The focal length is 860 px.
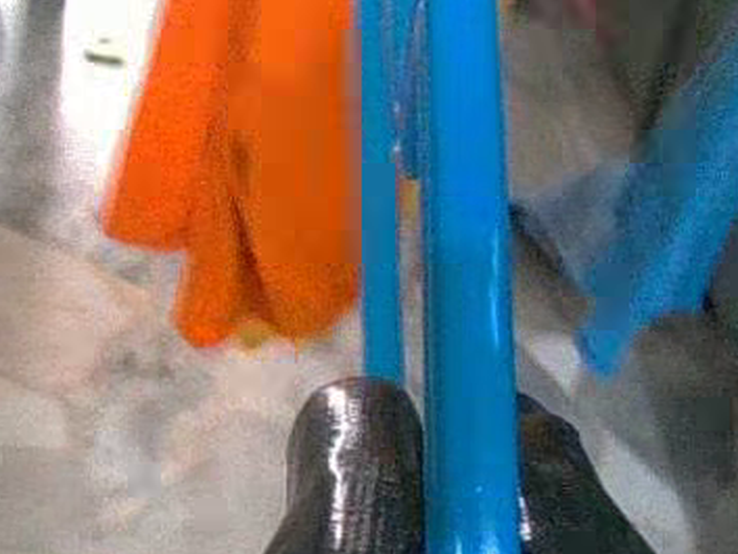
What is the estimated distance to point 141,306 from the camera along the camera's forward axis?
108.2 cm

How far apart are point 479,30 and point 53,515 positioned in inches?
35.61

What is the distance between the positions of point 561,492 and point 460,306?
0.059 feet

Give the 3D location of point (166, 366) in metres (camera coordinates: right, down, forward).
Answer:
(-0.241, 0.107, 1.025)

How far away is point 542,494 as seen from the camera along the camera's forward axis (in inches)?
2.71

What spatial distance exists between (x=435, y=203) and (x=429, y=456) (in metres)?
0.02

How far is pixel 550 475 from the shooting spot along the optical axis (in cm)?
7.1

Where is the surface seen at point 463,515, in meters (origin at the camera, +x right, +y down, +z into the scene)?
(0.007, 0.017, 0.061)

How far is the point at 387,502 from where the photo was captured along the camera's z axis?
67 mm

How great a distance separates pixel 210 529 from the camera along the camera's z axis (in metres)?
0.90

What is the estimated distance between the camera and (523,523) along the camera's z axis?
66 millimetres

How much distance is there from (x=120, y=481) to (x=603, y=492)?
2.980 ft

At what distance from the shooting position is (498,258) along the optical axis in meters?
0.07

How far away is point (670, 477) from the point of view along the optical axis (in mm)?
1054

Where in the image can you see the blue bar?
(473, 385)
